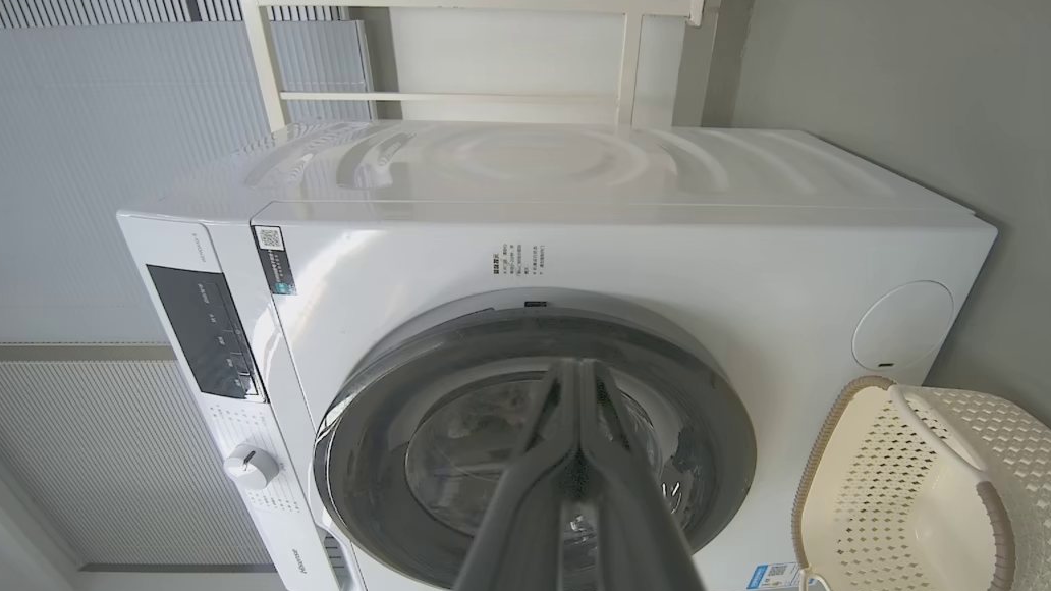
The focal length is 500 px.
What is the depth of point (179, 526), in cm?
169.4
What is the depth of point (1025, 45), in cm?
42.1
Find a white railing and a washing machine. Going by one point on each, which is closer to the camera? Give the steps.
White railing: at (629, 4), depth: about 94.1 cm
Washing machine: at (385, 261), depth: about 41.7 cm
Depths: 41.7 < 94.1
Closer to the camera: washing machine
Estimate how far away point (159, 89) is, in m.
1.075
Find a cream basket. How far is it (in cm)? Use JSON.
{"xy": [959, 519], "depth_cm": 51.1}
